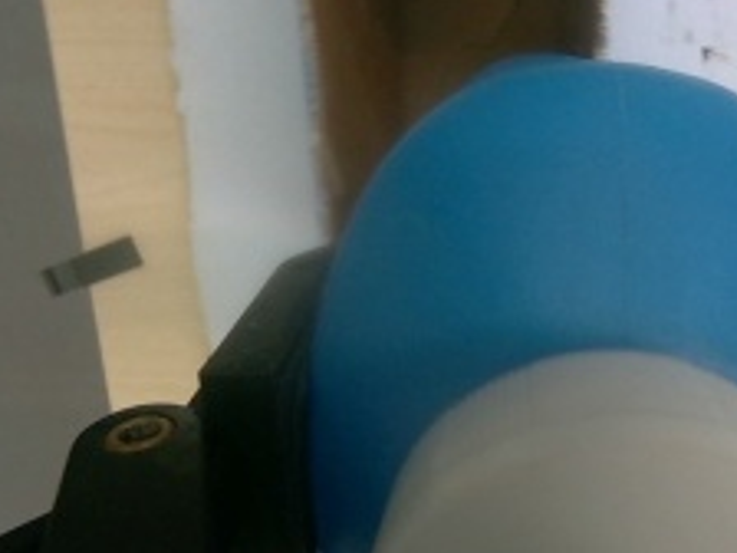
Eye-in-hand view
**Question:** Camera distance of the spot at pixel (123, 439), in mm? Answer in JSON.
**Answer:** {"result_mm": 73}

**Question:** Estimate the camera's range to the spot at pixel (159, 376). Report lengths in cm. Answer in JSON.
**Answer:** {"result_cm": 49.0}

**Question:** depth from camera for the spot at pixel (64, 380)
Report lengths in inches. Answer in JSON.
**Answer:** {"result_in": 46.0}

